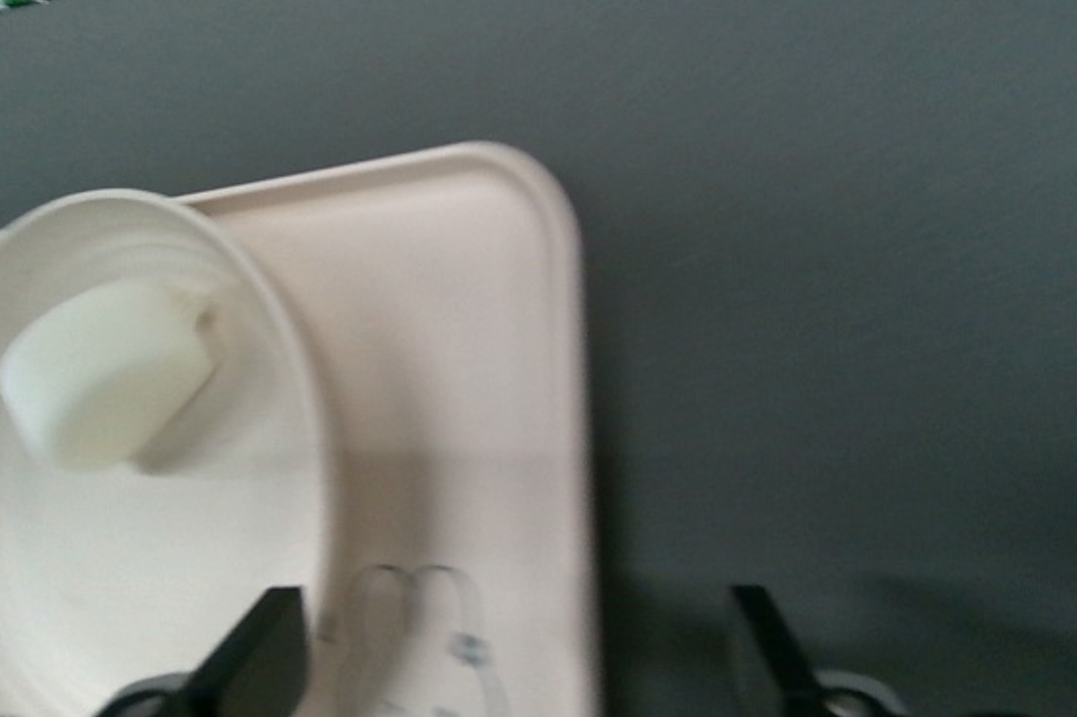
Input: Exceeds 2 cm in width: the bun at pixel (111,377)?
(1) No
(2) Yes
Output: 2
Input: How much is the distance from the plate at pixel (288,325) to the tray at pixel (488,329)?
(1) 6.6 cm
(2) 11.1 cm
Output: 1
